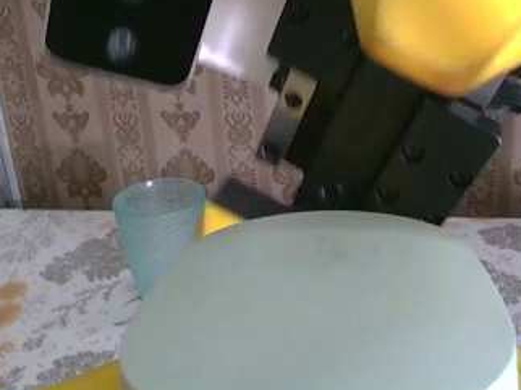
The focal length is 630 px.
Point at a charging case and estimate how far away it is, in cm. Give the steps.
Position in the image: (317, 360)
Edge pixels: (122, 373), (516, 373)
Apparent span = 516 − 122 = 394 px
Actual span ≈ 3.5 cm
Depth = focal length × actual span ÷ apparent span = 630 × 3.5 ÷ 394 = 5.6 cm
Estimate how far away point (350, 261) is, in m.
0.073
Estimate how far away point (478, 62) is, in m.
0.083
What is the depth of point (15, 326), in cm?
53.3
